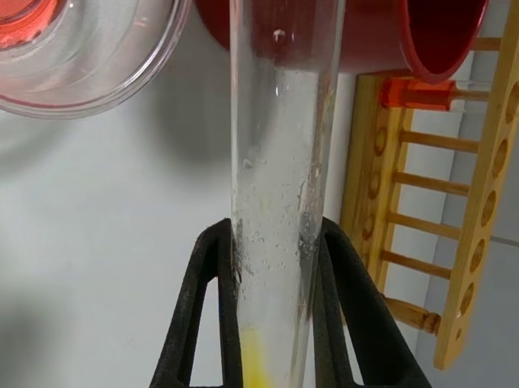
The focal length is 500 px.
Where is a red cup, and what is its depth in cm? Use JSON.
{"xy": [437, 25], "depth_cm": 19.1}
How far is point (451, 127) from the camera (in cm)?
45.6
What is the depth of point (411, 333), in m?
0.542
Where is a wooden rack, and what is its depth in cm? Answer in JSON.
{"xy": [382, 135], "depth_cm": 32.5}
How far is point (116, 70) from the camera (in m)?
0.173
